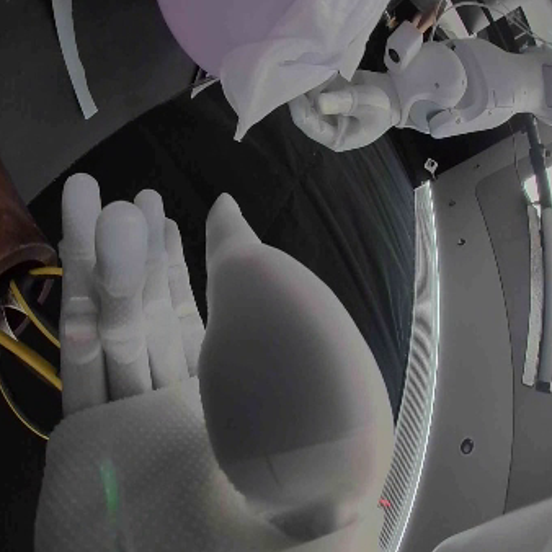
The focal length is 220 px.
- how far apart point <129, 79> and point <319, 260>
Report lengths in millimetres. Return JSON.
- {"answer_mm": 880}
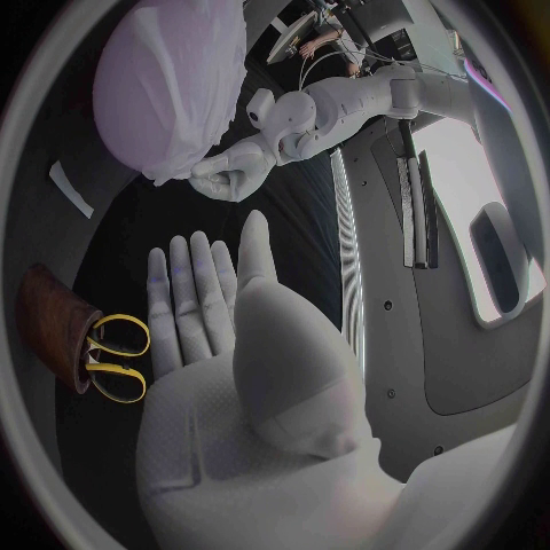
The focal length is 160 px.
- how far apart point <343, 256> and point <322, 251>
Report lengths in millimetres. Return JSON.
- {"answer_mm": 374}
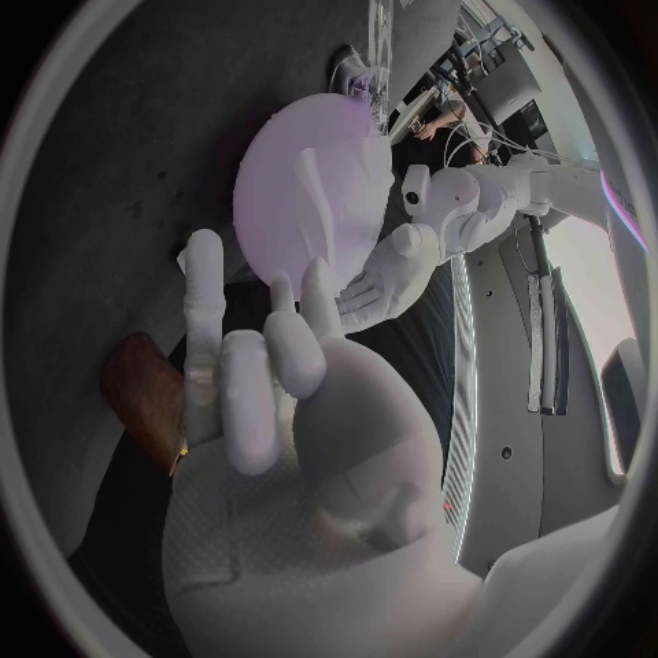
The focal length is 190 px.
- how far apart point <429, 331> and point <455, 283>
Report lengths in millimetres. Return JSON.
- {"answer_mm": 1205}
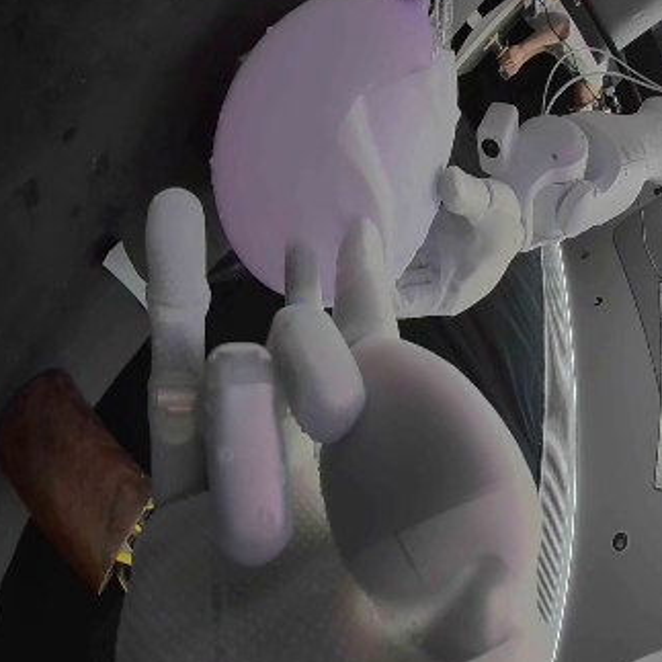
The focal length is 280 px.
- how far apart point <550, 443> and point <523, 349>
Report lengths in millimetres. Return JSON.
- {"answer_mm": 480}
